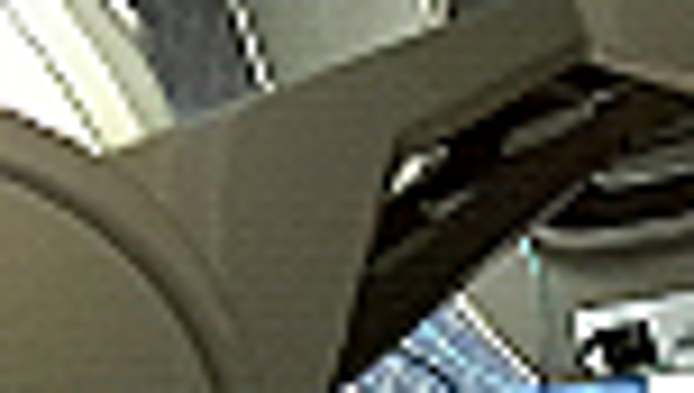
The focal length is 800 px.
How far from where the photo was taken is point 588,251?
0.503m

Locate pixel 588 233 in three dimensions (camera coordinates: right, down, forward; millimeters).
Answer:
(150, 23, 482)

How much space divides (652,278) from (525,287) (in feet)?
0.306

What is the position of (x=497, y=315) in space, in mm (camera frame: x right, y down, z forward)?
(108, 84, 564)

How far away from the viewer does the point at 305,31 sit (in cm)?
63.3

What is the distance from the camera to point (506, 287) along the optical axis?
553mm

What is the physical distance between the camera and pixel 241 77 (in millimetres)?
1126

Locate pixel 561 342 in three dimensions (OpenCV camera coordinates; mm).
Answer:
(146, 100, 535)

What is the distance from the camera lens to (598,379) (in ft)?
1.696

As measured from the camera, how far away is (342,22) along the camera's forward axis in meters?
0.601

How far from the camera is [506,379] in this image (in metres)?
1.056

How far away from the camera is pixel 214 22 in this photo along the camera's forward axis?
111.7 cm

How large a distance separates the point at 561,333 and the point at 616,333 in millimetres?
42

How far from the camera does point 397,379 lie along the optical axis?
1.194 m
